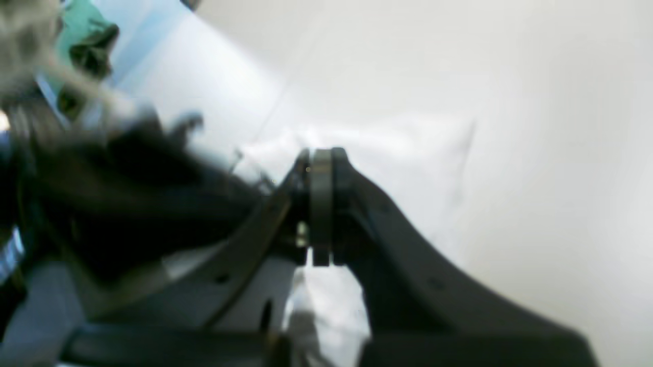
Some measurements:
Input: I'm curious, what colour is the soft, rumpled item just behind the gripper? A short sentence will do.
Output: It is white.
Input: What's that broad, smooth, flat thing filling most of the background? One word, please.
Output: Table
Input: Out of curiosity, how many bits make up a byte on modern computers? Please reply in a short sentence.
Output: A byte is made up of eight bits.
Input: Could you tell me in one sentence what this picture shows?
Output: A black gripper is held over a crumpled white cloth on a pale table, with a blurry dark shape at the left and something green in the top left corner.
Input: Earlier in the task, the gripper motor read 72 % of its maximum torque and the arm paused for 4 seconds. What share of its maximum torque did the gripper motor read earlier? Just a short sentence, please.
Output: The gripper motor read 72 % of its maximum torque.
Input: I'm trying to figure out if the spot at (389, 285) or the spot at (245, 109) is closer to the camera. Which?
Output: The spot at (389, 285), I think.
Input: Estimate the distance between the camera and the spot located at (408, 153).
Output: Somewhere near 27.6 centimetres.
